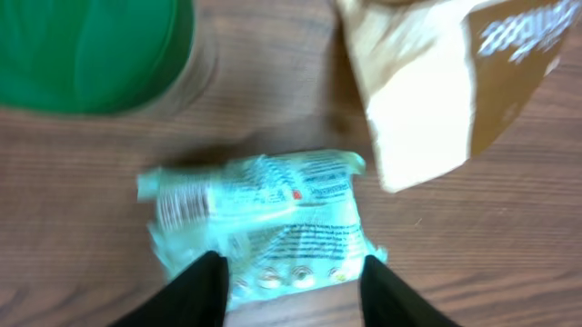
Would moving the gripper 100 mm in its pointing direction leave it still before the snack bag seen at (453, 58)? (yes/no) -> No
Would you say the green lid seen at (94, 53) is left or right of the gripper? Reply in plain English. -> To line up with the green lid seen at (94, 53), the gripper must shift left.
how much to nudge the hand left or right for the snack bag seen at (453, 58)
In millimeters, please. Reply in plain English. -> The arm's lateral step to align the jaws with the snack bag seen at (453, 58) is 66 mm to the right.
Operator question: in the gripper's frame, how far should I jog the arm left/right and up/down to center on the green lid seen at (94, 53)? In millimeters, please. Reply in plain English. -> In the gripper's own frame, pointing the fingers straight at the green lid seen at (94, 53) calls for a shift of 51 mm to the left and 65 mm up.
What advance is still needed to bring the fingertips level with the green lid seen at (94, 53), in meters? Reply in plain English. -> The gripper's remaining advance to be level with the green lid seen at (94, 53) is 0.010 m.
